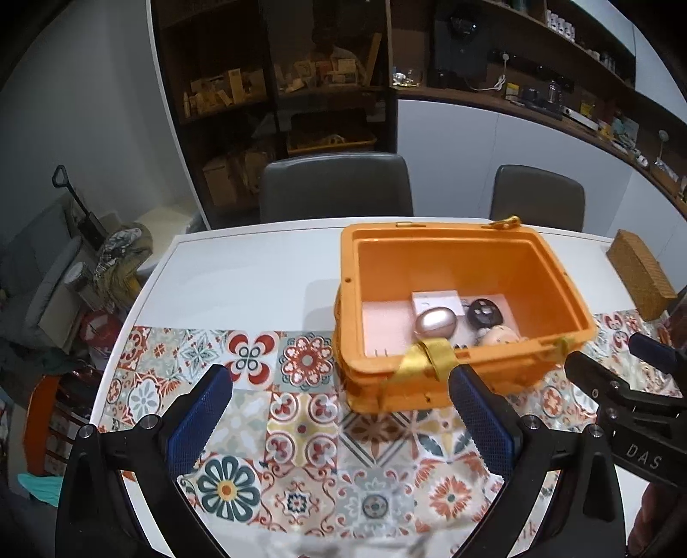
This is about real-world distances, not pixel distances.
Q: how far apart point (436, 168) and point (159, 145)
A: 141.8 cm
Q: distance camera point (287, 263)
A: 50.2 cm
Q: Is it point (488, 201) or point (308, 309) that's farther from the camera?
A: point (488, 201)
Q: How far would I have to move to get from point (448, 126) to point (488, 201) in a straight line?
A: 38.6 cm
Q: Depth reading at point (457, 281)?
A: 37.5 cm
Q: Distance, point (287, 263) to point (308, 309)?
A: 12.5 cm
Q: Determine the additional camera distance of point (436, 168) over point (448, 126).
A: 12.4 cm
